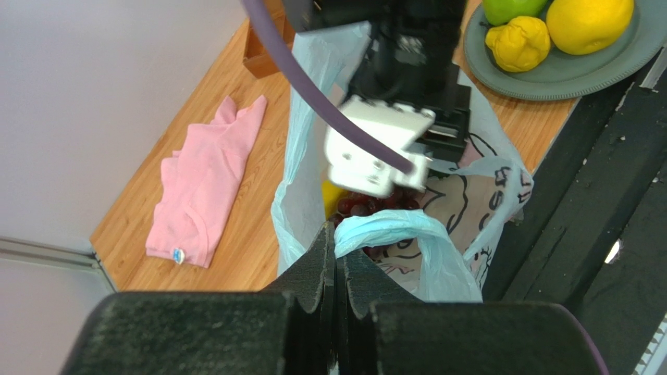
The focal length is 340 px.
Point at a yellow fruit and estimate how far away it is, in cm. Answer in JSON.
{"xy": [587, 22], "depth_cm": 34.9}
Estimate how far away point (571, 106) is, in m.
0.40
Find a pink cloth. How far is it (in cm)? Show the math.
Position in the image: (202, 170)
Opposite edges: (171, 258), (227, 97)
Size in pixels = √((227 - 171)² + (258 - 97)²) = 170 px
Actual size ≈ 31.5 cm
Distance = focal length · actual size / size in pixels = 340 · 31.5 / 170 = 63.0 cm
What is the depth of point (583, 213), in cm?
35.4
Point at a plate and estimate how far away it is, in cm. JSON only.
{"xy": [570, 76], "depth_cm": 39.9}
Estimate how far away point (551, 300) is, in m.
0.34
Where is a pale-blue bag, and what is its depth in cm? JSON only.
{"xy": [327, 50], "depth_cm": 25.5}
